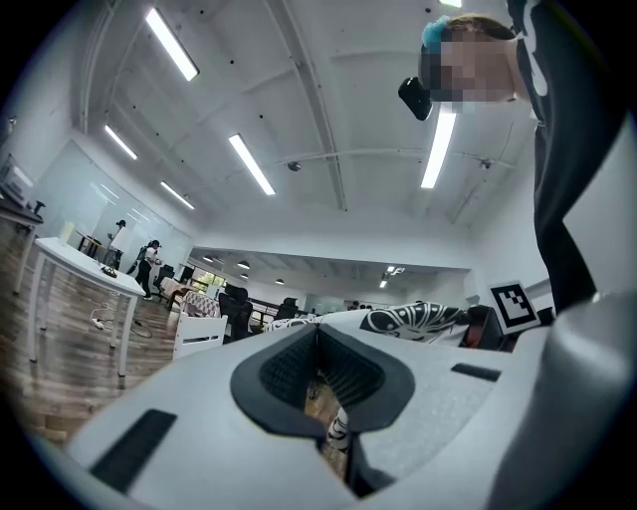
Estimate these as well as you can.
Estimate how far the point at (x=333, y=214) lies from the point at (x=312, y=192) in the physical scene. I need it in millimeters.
approx. 754 mm

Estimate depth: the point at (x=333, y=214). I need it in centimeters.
approx. 357.1 cm

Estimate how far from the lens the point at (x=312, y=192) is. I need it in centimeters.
approx. 349.4 cm

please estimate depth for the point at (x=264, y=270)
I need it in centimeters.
approx. 637.8 cm

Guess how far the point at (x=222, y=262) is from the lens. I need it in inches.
approx. 227.8 in

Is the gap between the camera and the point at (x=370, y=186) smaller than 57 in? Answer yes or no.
no

